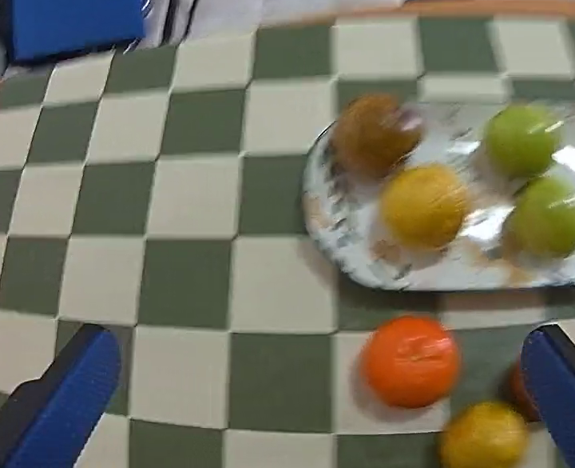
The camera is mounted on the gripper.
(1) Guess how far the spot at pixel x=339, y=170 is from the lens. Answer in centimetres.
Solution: The spot at pixel x=339, y=170 sits about 39.1 cm away.
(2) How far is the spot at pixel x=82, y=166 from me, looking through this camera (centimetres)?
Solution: Depth: 45.3 cm.
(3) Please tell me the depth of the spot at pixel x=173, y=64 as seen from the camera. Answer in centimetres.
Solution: Approximately 47.7 cm.
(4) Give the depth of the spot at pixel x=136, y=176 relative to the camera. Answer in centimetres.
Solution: I'd say 43.8 cm.
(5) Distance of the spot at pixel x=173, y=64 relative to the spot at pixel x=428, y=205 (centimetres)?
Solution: Best guess: 30.9 cm.
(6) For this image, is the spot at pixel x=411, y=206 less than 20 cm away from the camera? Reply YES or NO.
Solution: NO
